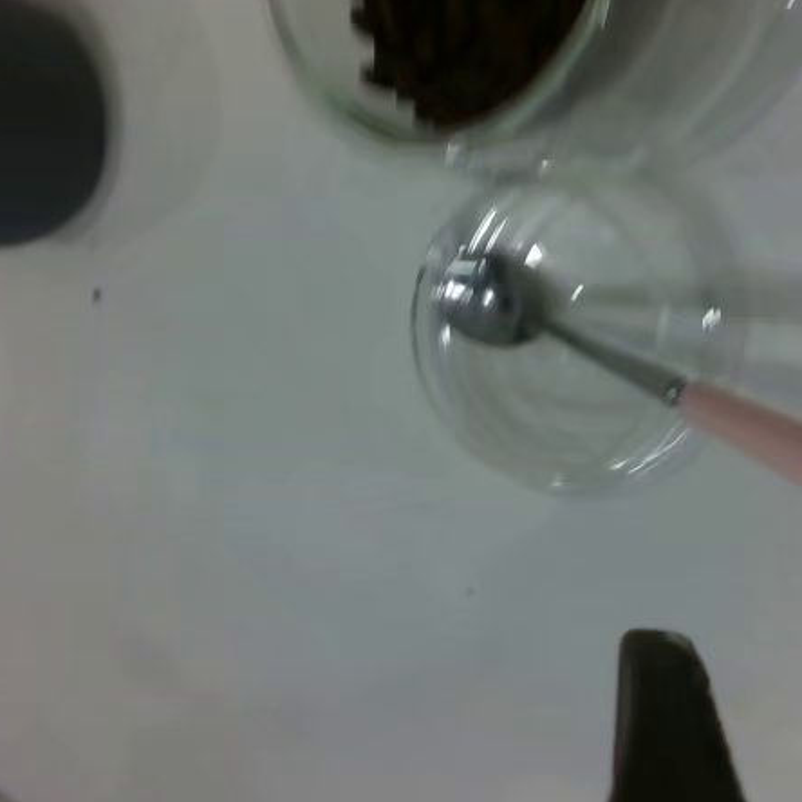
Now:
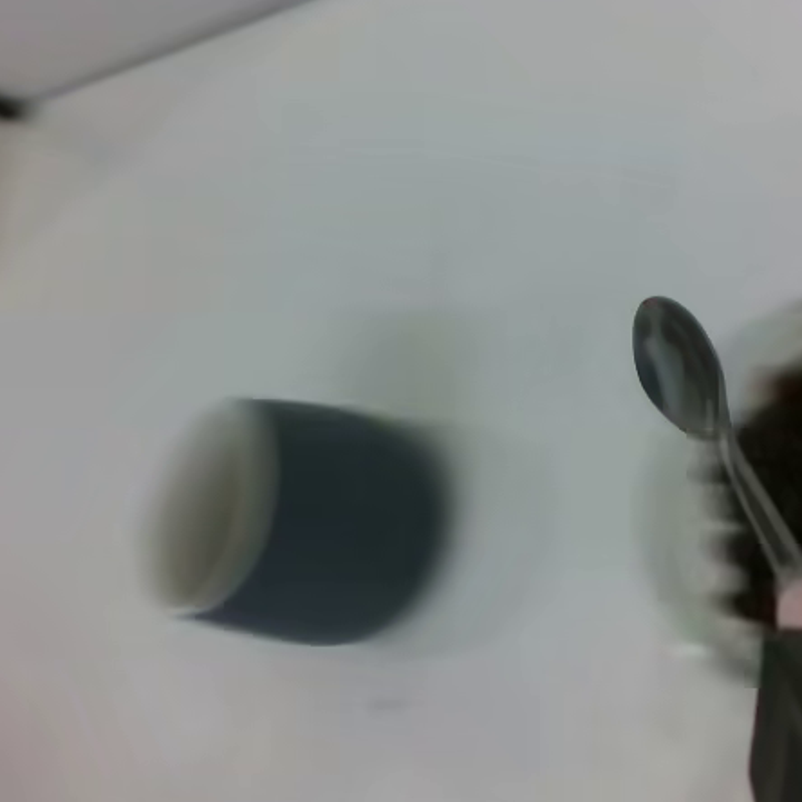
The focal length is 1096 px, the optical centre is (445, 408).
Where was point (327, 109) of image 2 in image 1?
out of view
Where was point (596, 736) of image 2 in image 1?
[308, 287]
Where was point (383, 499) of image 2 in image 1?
[36, 83]
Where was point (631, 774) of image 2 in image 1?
[344, 314]
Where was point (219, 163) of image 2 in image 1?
out of view
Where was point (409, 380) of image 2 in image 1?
out of view
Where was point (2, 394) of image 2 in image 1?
out of view
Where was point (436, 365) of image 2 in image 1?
out of view
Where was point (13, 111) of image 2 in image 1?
out of view
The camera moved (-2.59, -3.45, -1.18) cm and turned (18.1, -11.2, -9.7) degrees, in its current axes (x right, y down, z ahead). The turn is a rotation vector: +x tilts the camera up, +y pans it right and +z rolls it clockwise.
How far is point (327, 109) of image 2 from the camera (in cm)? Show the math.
In image 1: out of view, so can't triangulate
Depth by eye ≈ 56.6 cm
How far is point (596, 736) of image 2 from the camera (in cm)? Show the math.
In image 1: (308, 287)
Lens distortion: small
Without the rotation = (308, 287) rotated by (-18.1, 11.2, 9.7) degrees = (516, 633)
Parallax in y = 633 - 736 = -103 px
Pixels from centre = 633 - 408 = 225 px
Depth = (focal length · move down - pixels from centre · move ahead) / parallax = (1096 · (-3.45) - 225 · (-1.18)) / (-103) = (-3781.2 - (-265.5)) / (-103) = -3515.7 / (-103) = 34.1 cm
